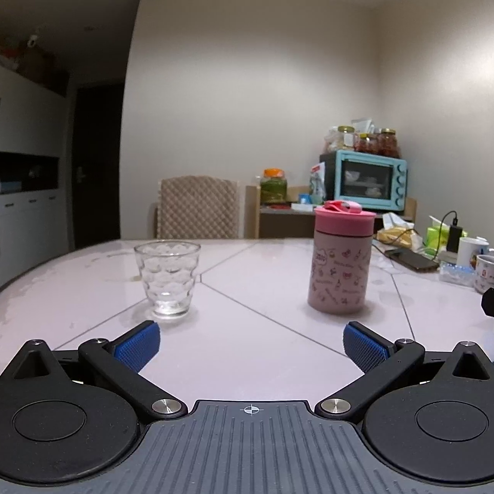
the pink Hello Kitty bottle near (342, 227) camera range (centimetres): 35.3
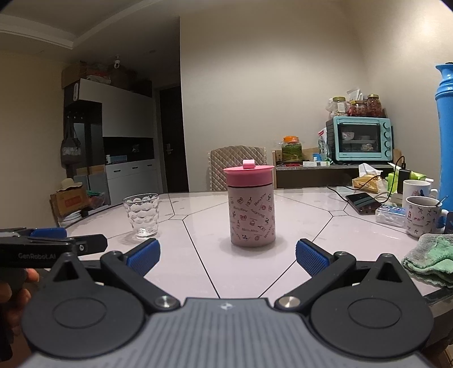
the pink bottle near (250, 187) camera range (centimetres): 34.1
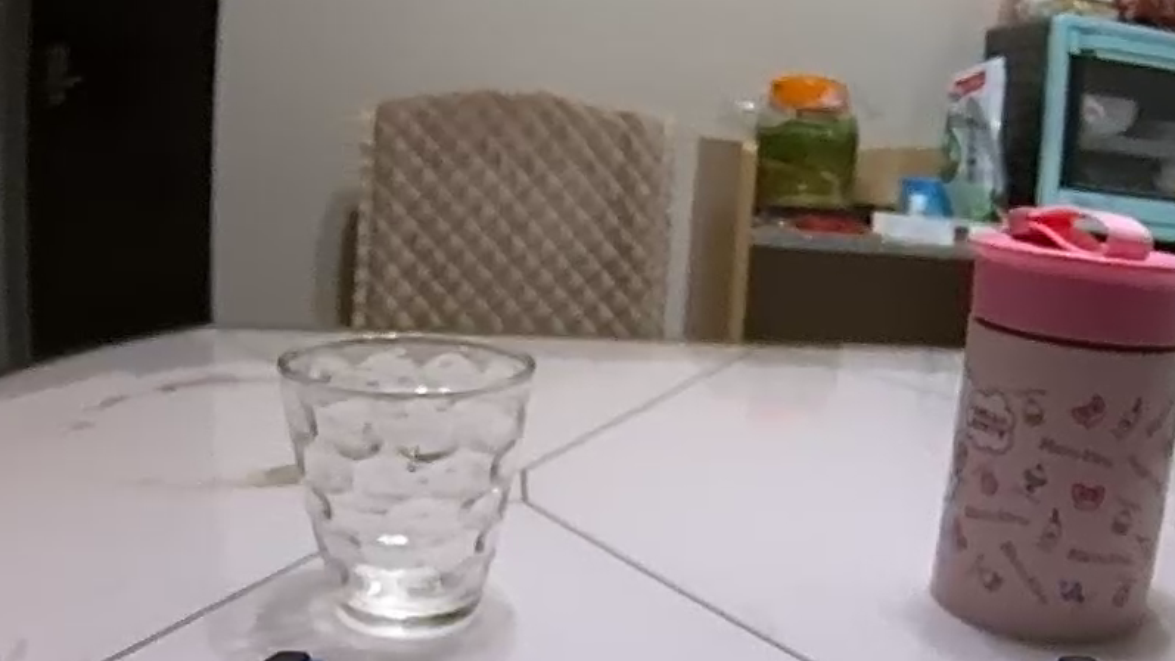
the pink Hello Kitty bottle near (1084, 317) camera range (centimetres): 35.0
